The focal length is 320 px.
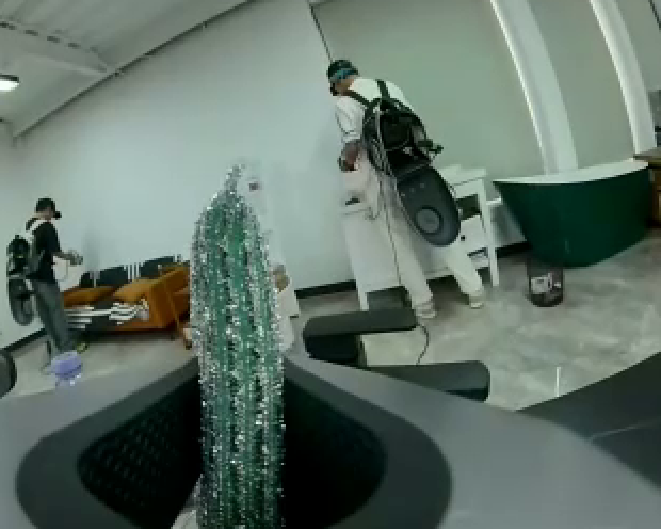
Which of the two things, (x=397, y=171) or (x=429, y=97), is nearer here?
(x=397, y=171)

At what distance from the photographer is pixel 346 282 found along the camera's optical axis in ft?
9.532

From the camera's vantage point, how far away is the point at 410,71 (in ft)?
7.928

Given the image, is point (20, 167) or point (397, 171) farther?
point (20, 167)

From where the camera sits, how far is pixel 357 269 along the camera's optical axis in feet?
7.716

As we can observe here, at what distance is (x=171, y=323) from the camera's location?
99.10 inches

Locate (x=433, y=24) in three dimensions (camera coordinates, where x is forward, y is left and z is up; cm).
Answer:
(228.0, -98.4, 192.9)

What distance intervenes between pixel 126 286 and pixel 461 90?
348.2cm

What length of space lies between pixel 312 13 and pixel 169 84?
4.976 feet

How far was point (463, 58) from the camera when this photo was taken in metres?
2.350

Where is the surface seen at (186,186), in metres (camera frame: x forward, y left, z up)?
(2.755, 1.344, 0.713)

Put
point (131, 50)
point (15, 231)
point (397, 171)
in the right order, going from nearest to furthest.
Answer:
1. point (397, 171)
2. point (131, 50)
3. point (15, 231)

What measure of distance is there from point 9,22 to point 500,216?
412.0cm

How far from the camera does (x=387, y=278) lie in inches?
92.48

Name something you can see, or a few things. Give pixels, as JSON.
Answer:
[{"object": "scrubber", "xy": [233, 434]}]

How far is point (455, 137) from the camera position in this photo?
8.351 feet

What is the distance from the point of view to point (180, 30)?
7.073 feet

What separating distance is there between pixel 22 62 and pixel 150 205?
1.922 meters
